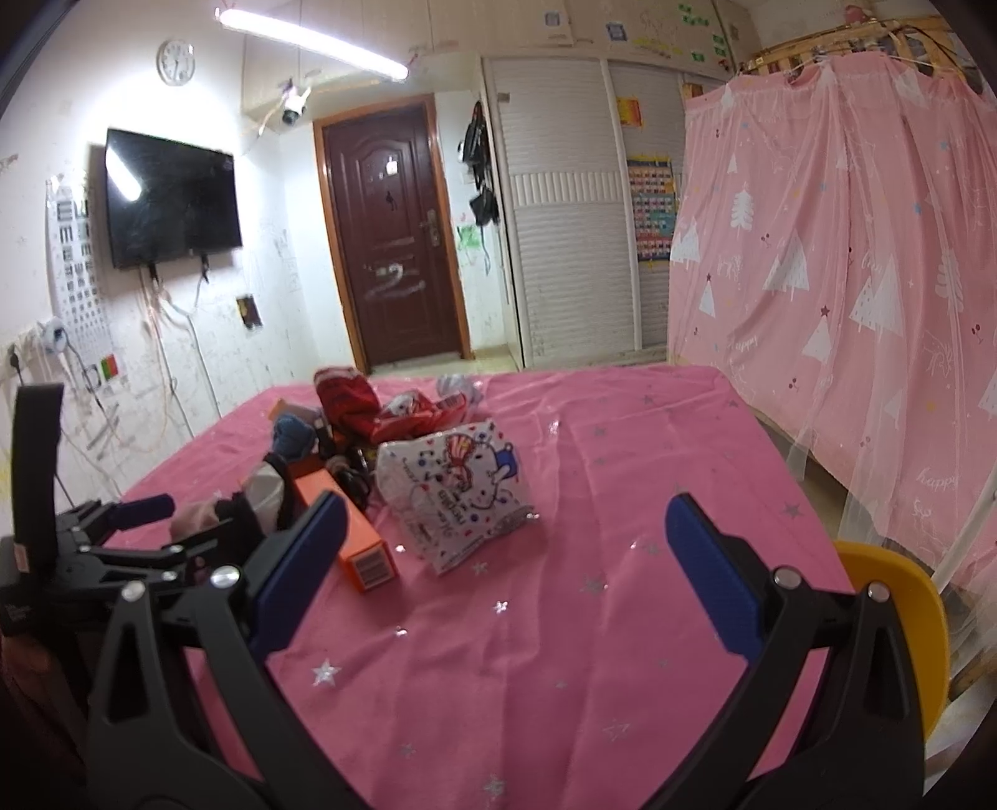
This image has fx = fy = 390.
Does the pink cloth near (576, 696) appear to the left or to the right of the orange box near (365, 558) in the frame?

Right.

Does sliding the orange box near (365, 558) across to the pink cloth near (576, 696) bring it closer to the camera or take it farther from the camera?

Closer.

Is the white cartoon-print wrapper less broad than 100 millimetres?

Yes.

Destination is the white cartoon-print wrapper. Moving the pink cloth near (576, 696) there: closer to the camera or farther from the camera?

Farther.

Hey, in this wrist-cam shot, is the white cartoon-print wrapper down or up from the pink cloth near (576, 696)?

Up.

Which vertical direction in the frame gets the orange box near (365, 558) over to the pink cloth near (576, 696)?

Down.

